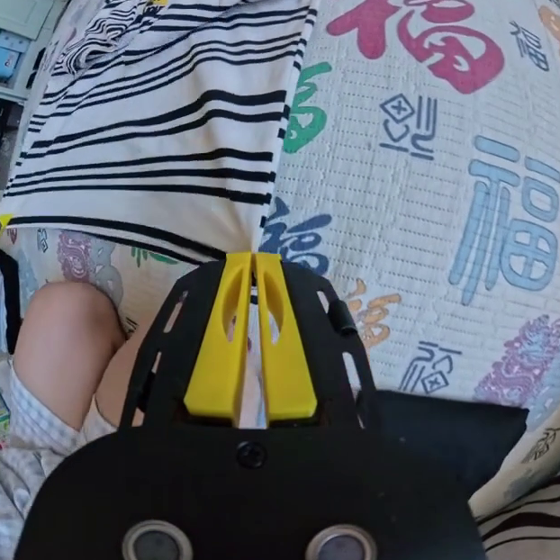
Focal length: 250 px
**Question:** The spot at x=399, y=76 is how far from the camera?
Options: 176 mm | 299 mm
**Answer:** 176 mm

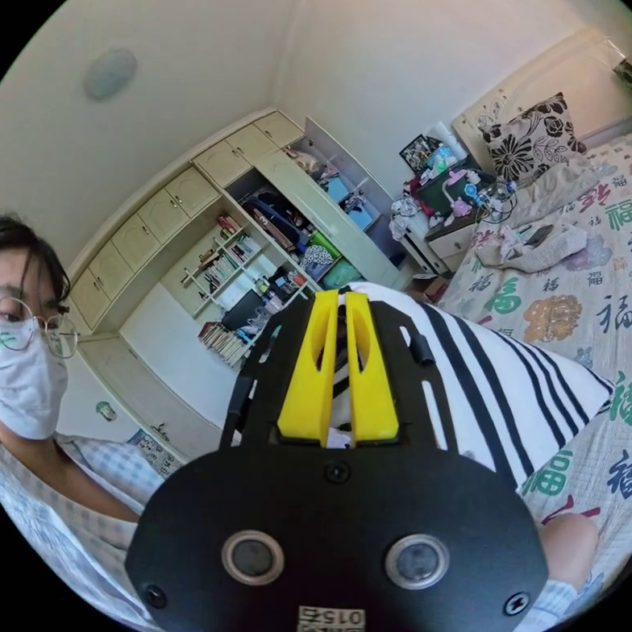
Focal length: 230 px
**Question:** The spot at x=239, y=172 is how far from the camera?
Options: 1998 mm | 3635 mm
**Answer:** 1998 mm

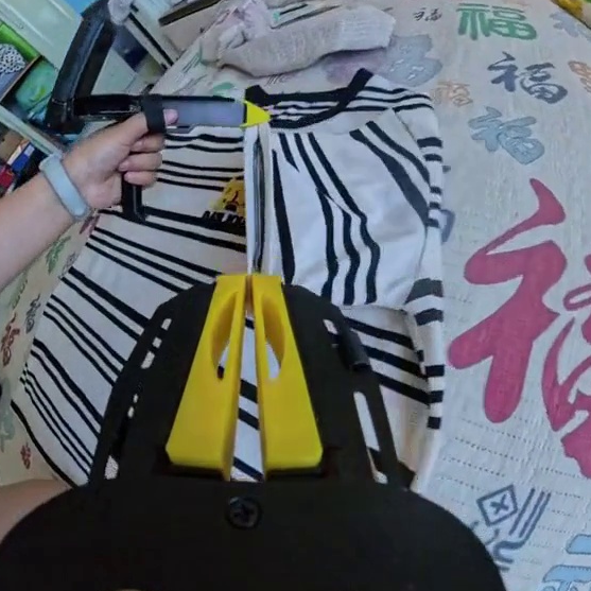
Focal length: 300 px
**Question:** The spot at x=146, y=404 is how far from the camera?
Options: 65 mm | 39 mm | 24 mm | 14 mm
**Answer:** 65 mm

